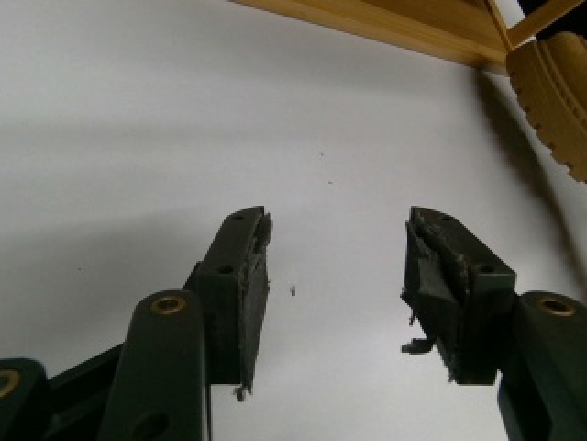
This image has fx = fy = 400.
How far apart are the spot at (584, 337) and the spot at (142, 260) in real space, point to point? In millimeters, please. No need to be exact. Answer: 130mm
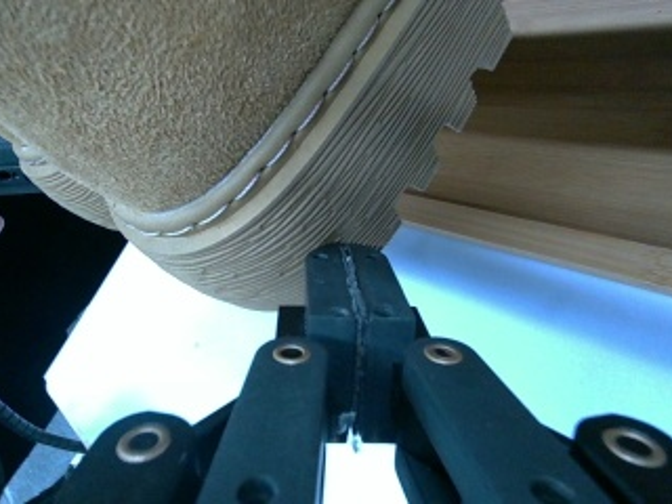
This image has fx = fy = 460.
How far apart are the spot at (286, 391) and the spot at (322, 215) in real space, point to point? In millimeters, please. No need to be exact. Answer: 62mm
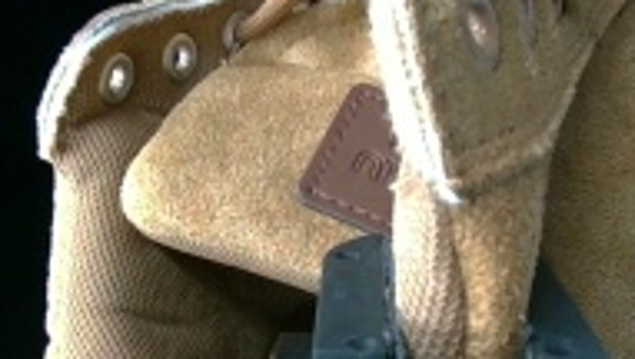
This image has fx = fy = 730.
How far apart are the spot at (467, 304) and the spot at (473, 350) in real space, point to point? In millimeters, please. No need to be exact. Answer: 5mm
